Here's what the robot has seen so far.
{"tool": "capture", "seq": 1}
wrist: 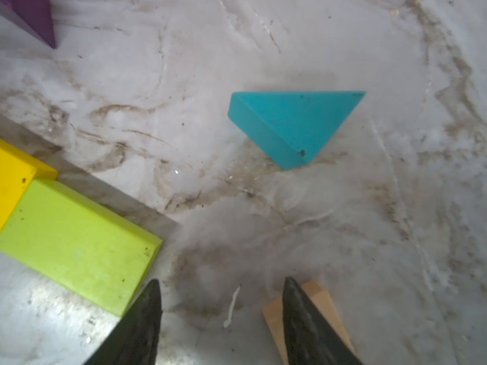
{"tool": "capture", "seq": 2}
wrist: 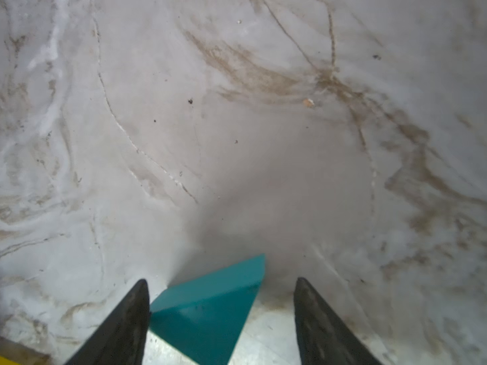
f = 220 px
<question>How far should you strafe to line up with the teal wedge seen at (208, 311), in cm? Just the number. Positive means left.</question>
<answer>+0.6</answer>
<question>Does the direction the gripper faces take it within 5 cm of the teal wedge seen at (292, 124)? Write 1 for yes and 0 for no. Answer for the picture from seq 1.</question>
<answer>0</answer>
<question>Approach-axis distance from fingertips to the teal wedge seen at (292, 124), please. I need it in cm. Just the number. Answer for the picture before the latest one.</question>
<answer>2.7</answer>
